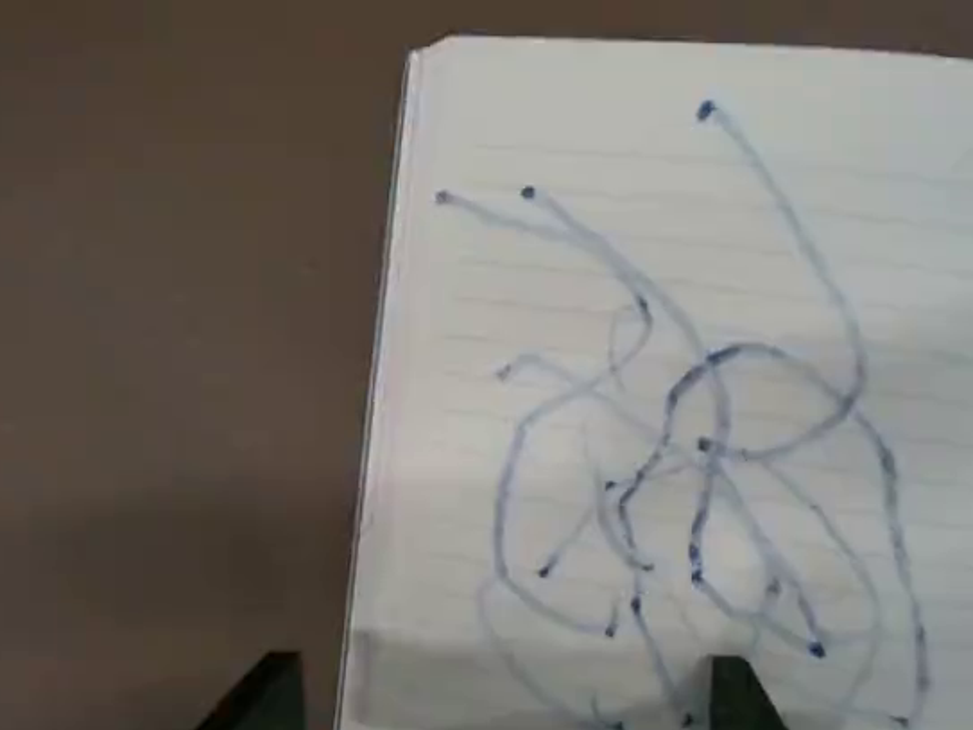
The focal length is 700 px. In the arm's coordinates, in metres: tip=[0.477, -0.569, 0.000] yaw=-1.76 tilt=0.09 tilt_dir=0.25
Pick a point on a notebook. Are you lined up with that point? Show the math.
Notebook: pixel (746, 321)
Going straight down, the gripper lands at: (511, 666)
Offset right in the picture ≈ 0.048 m
Offset up in the picture ≈ 0.074 m
Picture right, in the arm's axes = (cos(yaw), sin(yaw)) = (cos(-1.76), sin(-1.76)) = (-0.188, -0.982)
Picture up, in the arm's axes = (-sin(yaw), cos(yaw)) = (0.982, -0.188)
Move = offset right × picture right + offset up × picture up = 0.048 × (-0.188, -0.982) + 0.074 × (0.982, -0.188) = (0.064, -0.061) m
Target = tip + move = (0.477, -0.569) + (0.064, -0.061) = (0.541, -0.630) m
Distance to move = √(0.064² + (-0.061)²) = 0.088 m
Lined up (within 0.02 m)? 0.088 ≥ 0.02, so no
